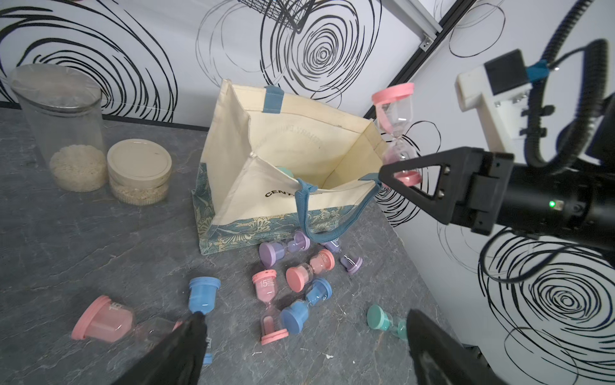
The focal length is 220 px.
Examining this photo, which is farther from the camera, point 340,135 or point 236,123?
point 340,135

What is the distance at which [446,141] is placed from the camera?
0.631 m

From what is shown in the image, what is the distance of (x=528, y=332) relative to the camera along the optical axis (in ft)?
1.714

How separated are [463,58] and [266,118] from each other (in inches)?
23.54

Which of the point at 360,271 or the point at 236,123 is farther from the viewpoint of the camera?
the point at 360,271

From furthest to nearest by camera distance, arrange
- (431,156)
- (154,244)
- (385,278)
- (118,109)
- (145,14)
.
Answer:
1. (385,278)
2. (118,109)
3. (145,14)
4. (154,244)
5. (431,156)

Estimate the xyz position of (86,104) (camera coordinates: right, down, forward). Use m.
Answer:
(-0.250, -0.096, 0.244)

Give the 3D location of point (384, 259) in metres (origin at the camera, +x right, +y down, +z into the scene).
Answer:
(0.224, 0.172, 0.608)

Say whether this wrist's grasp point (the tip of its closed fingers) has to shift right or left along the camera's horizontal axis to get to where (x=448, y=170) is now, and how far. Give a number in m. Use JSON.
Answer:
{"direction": "right", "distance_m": 0.130}

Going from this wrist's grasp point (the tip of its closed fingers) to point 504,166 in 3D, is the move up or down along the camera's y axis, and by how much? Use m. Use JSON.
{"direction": "up", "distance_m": 0.071}

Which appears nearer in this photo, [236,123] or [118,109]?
[236,123]

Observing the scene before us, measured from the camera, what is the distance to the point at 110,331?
0.246 m

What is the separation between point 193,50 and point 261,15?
15.2 cm

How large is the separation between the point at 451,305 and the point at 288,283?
545mm

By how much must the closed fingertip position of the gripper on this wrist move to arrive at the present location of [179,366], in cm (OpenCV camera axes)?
(-4.4, 0.6, -2.0)

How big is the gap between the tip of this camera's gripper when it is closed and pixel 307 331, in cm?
34.4

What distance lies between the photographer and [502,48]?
20.83 inches

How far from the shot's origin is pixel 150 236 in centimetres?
34.3

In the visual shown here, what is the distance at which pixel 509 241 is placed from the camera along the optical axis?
1.769 feet

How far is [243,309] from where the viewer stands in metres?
0.356

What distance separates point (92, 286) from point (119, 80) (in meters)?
0.355

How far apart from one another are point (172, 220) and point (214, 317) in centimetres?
16.7

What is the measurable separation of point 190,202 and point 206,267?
121 millimetres

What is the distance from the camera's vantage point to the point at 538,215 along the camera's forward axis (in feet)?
0.586

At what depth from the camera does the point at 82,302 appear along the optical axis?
266 mm

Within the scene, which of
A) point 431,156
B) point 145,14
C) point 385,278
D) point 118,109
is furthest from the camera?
point 385,278

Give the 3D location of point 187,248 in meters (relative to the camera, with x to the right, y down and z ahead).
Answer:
(-0.199, 0.085, 0.361)
